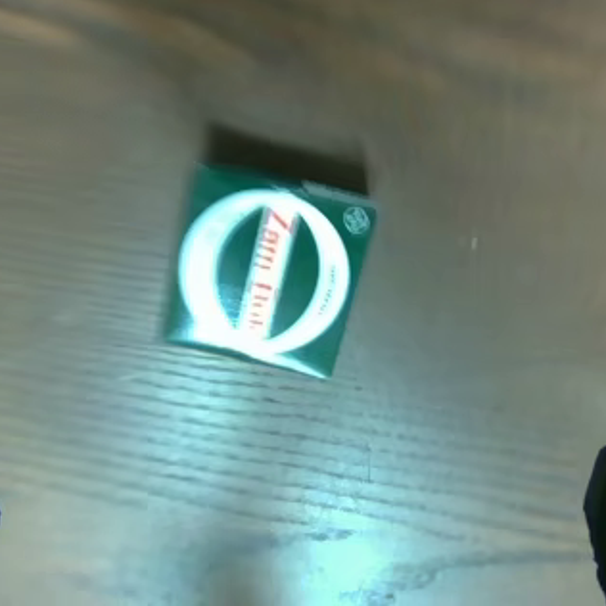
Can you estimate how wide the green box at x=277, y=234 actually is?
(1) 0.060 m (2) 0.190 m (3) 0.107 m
1

